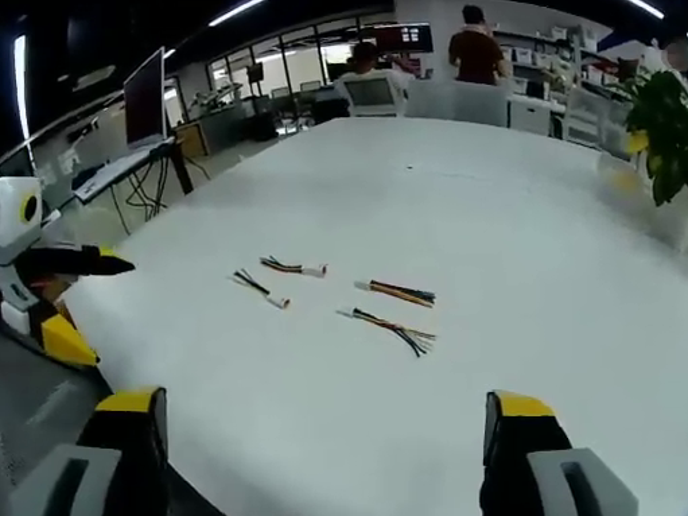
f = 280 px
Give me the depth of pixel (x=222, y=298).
Around 30.5 centimeters

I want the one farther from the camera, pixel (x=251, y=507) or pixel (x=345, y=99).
Pixel (x=345, y=99)

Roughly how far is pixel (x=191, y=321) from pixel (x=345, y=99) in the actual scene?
Around 254.2 centimeters

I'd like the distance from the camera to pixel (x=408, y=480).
Around 14.0 centimeters

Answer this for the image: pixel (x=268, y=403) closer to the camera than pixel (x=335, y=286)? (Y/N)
Y

